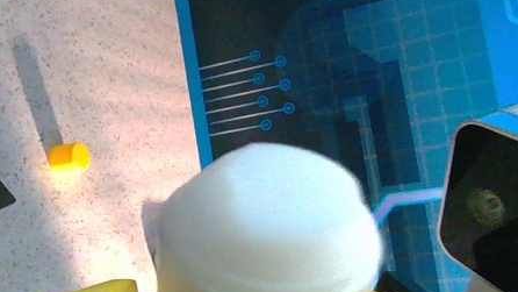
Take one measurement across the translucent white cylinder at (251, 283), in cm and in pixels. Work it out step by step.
True size ≈ 2.5 cm
Endpoints: (158, 277), (370, 291)
Size in the image = √((370 - 158)² + (291 - 277)²) = 212 px
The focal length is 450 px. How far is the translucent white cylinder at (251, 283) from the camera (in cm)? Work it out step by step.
Depth = focal length × true size / size in the image = 450 × 2.5 / 212 = 5.3 cm
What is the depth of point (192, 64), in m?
0.744
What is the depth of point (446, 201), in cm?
12.1
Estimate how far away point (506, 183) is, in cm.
10.3
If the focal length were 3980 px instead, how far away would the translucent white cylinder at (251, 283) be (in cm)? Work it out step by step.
Depth = focal length × true size / size in the image = 3980 × 2.5 / 212 = 46.9 cm
